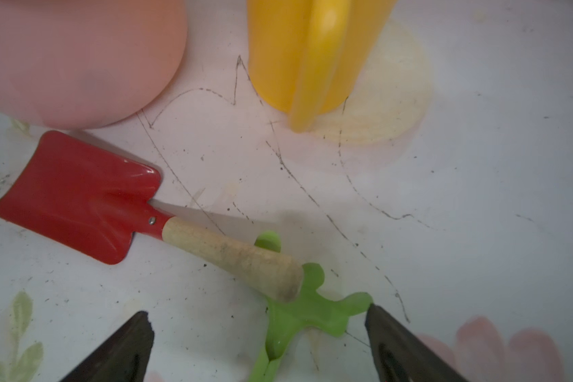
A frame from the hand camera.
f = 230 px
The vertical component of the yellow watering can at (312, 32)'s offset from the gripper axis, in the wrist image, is 4 inches up.
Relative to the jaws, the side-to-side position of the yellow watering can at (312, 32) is 1 inch to the right.
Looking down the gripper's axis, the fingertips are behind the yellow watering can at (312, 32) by 2 inches.
